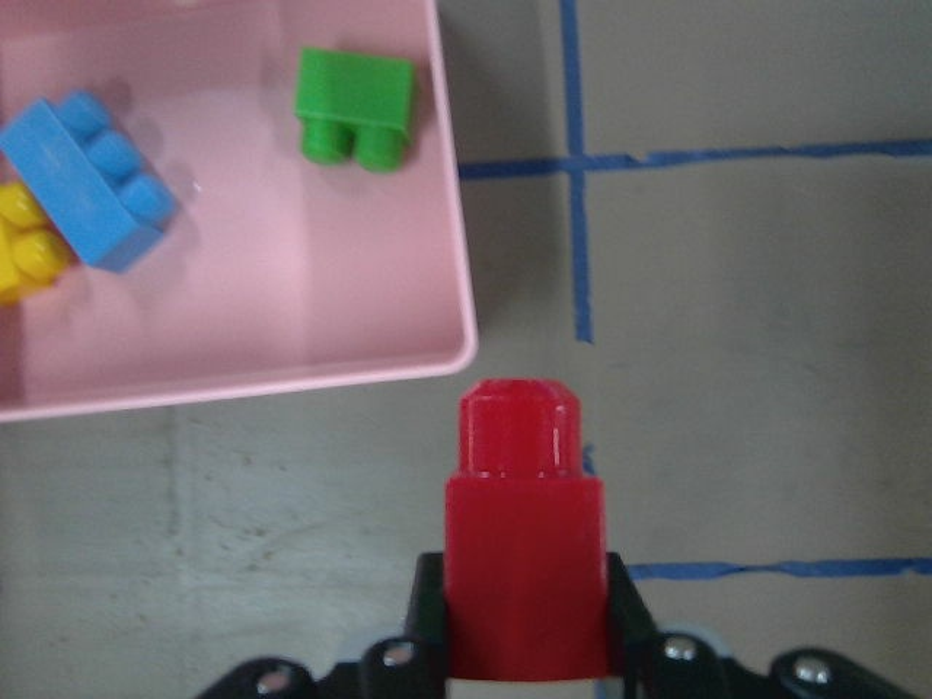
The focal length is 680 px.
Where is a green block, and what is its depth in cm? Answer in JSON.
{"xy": [354, 98], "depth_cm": 37.1}
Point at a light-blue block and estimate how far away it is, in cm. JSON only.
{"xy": [79, 166], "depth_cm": 38.1}
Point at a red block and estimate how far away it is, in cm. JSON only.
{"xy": [526, 583], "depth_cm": 13.5}
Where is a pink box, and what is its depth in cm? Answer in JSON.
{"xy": [299, 275], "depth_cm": 40.7}
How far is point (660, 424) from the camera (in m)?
0.395
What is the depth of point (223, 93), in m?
0.411
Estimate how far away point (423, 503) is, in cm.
40.4
